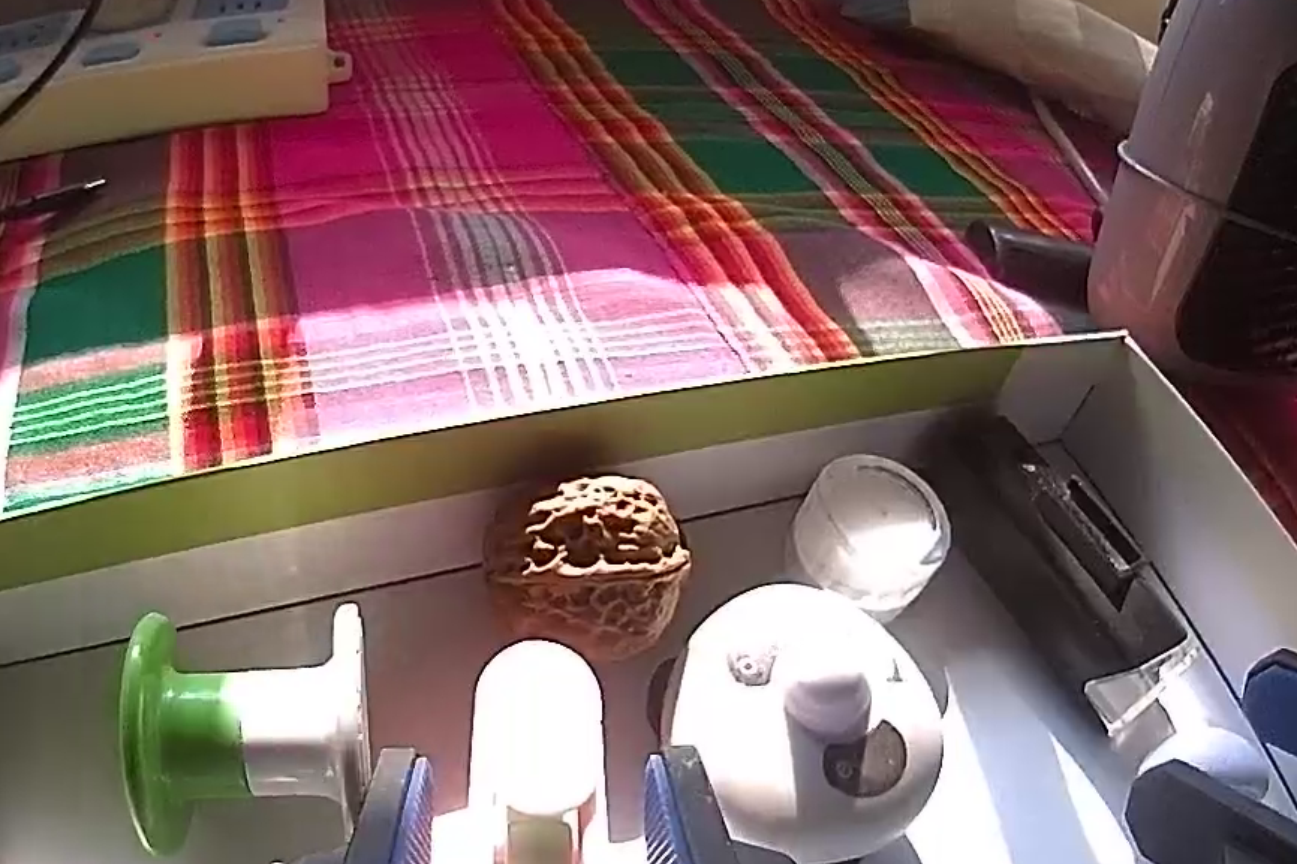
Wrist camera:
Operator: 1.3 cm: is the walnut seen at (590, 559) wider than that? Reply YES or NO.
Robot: YES.
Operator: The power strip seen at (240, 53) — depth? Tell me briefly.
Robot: I'd say 24.4 cm.
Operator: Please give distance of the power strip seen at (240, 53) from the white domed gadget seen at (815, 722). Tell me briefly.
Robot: About 24.8 cm apart.
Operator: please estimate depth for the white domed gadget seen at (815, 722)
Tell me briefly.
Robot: The depth is 12.6 cm.
